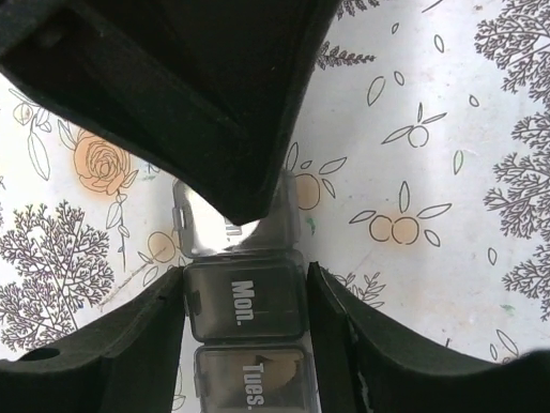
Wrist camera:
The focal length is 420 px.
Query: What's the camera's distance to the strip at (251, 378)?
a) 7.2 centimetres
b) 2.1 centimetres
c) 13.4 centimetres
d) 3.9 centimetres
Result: c
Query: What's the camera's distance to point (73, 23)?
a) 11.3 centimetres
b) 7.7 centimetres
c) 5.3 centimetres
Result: b
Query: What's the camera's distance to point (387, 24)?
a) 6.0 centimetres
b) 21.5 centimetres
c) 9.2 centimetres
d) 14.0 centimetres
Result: d
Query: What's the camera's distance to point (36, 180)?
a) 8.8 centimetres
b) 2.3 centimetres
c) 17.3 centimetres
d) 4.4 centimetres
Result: c
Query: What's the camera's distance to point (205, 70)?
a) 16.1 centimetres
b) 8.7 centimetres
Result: b
